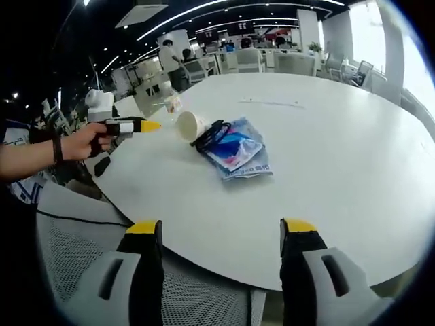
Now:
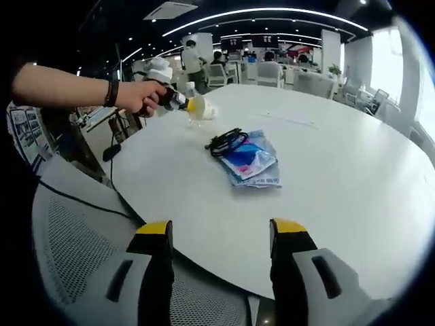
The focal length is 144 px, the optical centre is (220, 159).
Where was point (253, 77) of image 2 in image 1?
[234, 65]
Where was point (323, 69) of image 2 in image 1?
[303, 48]
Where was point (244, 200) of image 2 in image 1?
[235, 192]
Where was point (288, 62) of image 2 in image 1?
[267, 45]
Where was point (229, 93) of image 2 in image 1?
[208, 86]
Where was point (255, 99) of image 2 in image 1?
[236, 87]
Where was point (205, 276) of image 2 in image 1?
[207, 275]
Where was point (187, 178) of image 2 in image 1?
[176, 178]
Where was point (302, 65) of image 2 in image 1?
[281, 47]
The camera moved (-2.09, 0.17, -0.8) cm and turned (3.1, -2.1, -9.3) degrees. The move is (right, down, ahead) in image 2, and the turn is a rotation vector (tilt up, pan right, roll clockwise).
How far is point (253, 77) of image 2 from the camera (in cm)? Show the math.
Match in image 1: (234, 65)
Lens distortion: too large to triangulate
Estimated depth ≈ 425.6 cm
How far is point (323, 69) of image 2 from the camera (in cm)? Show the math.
Match in image 1: (303, 48)
Lens distortion: too large to triangulate
Estimated depth ≈ 329.2 cm
